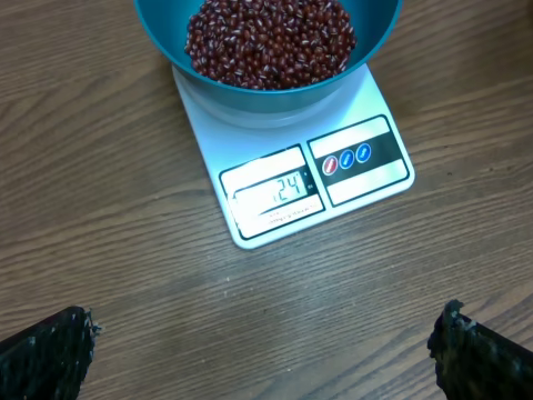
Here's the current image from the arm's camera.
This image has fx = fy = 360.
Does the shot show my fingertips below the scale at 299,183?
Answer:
Yes
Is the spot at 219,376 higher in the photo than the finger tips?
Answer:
No
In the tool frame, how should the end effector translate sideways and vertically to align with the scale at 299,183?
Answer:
Right 1.0 inches; down 1.5 inches
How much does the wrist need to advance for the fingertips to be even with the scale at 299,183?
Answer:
Roughly 7.3 inches
